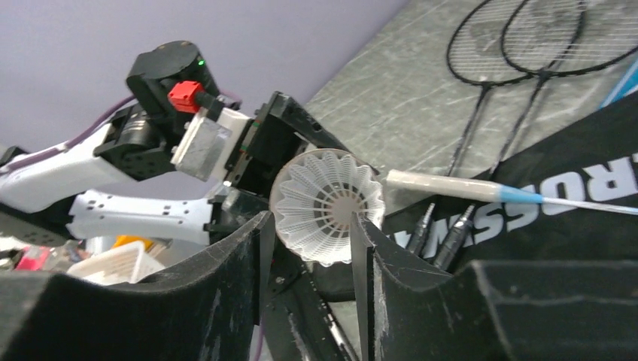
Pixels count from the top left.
If you stood in front of the camera facing into its lens, which hand would be on the side of the black cover at x=578, y=233: right or left?
Left
If this photo were placed immediately to the right of another photo, would the black cover at x=578, y=233 be closer to the join than to this photo's outer edge?
No
